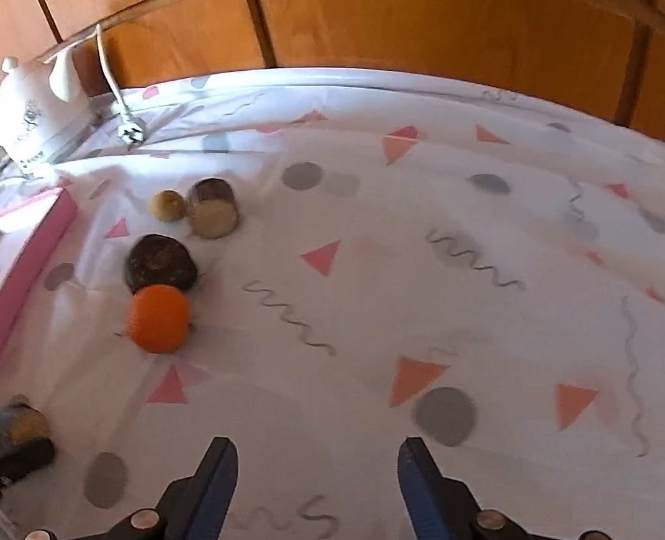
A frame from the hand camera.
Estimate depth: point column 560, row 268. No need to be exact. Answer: 0.21 metres
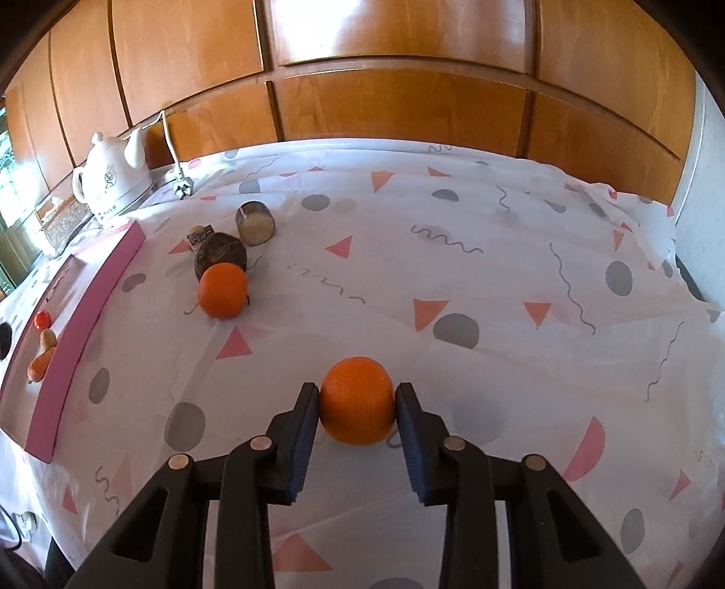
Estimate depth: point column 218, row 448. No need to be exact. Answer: 0.13 metres
